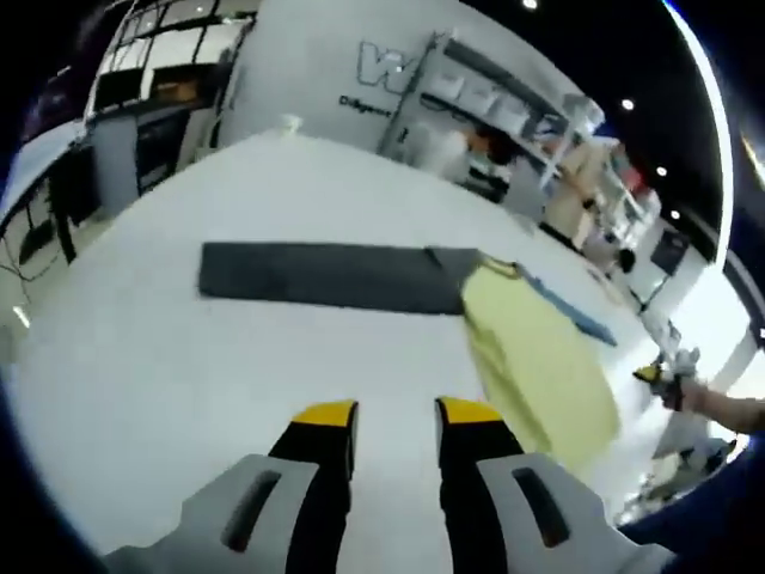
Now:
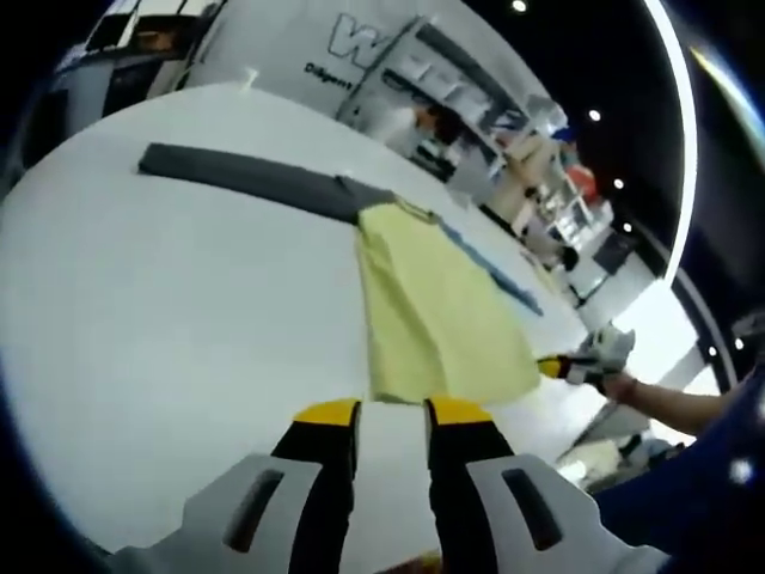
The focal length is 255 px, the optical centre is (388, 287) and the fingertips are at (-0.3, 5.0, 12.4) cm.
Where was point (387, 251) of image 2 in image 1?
[499, 344]
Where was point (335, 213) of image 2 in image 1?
[440, 306]
